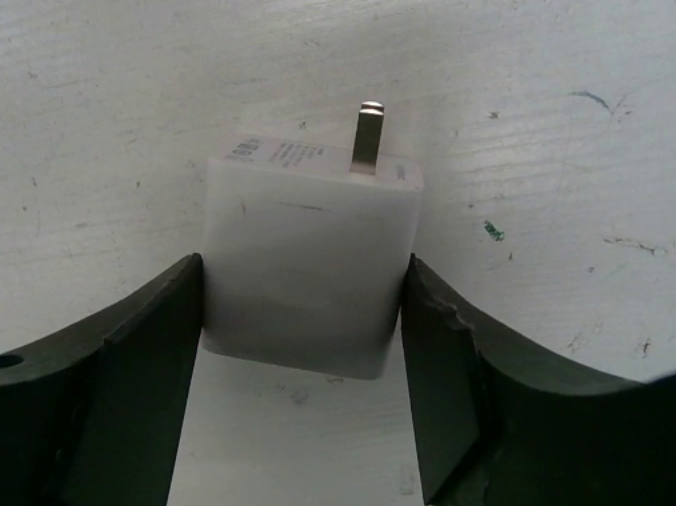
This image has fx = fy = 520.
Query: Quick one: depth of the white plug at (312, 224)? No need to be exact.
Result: 127 millimeters
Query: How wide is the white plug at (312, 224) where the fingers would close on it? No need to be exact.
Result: 51 millimeters
